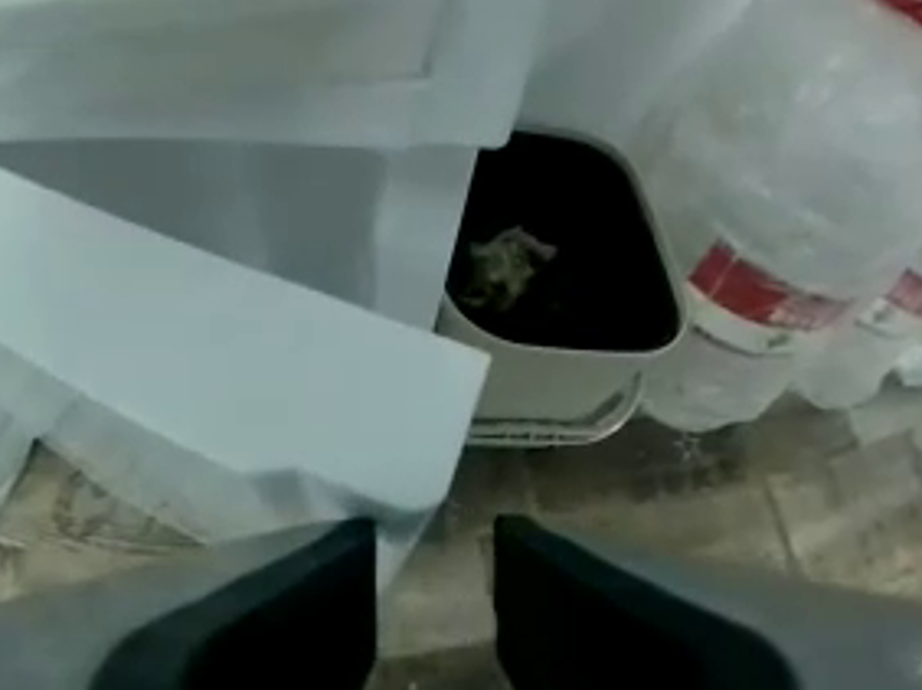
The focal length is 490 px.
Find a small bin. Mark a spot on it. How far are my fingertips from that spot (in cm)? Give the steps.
Where the fingertips would meet: at (480, 511), depth: about 11.0 cm
Small bin: at (557, 279), depth: about 44.5 cm
Forward = object depth - fingertip depth = 44.5 - 11.0 = 33.5 cm
Right of the fingertips: about 9.4 cm
Down from the fingertips: about -5.8 cm
Total distance = sqrt(forward^2 + right^2 + down^2) = sqrt(33.5^2 + 9.4^2 + (-5.8)^2) = 35.3 cm
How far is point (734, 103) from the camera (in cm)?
33.0
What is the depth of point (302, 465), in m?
0.104
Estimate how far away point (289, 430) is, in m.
0.107
